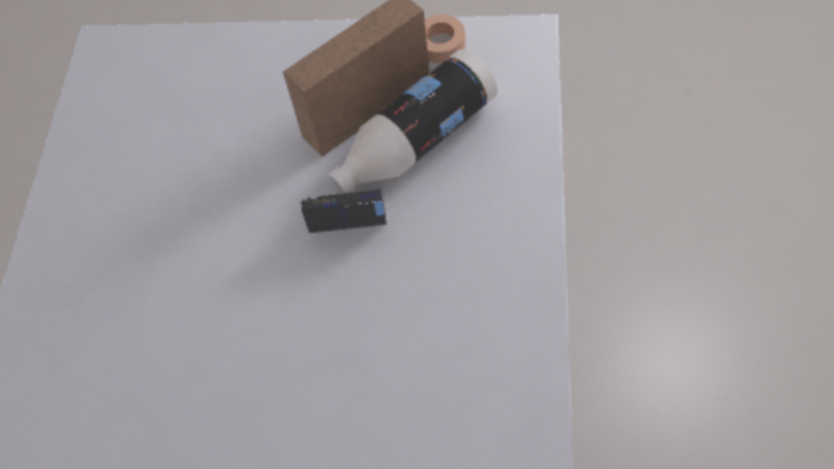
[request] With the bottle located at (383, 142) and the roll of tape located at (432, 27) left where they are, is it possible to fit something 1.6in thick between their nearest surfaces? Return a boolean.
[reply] false
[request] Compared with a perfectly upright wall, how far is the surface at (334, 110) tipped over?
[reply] 0°
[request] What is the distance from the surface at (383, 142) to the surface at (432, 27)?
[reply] 8.0in
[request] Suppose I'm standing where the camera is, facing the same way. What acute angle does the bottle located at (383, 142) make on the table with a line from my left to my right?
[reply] 43°
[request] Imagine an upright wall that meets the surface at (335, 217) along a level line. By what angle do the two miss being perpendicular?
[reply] 90°
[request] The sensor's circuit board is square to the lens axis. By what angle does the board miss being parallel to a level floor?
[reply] 30°
